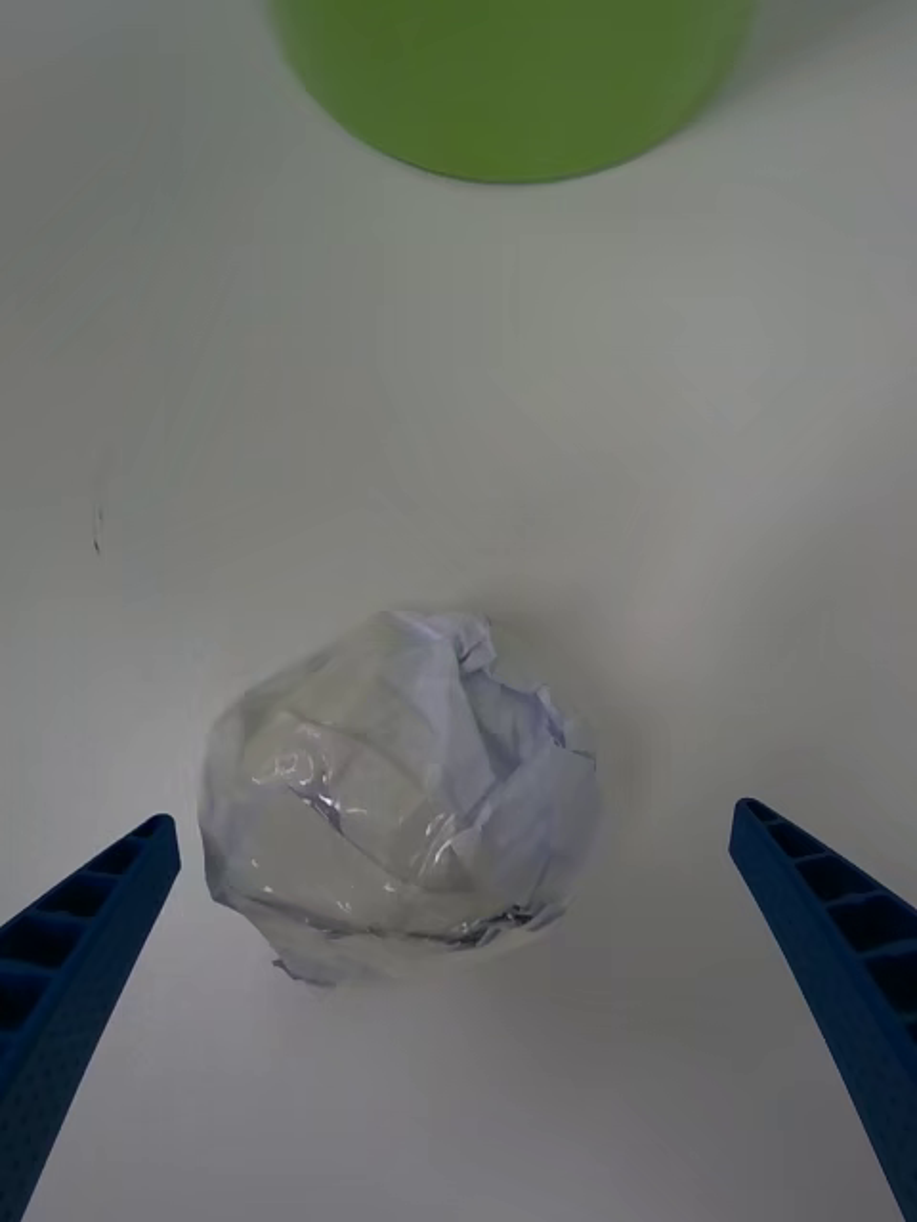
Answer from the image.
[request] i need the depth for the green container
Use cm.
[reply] 18.8 centimetres
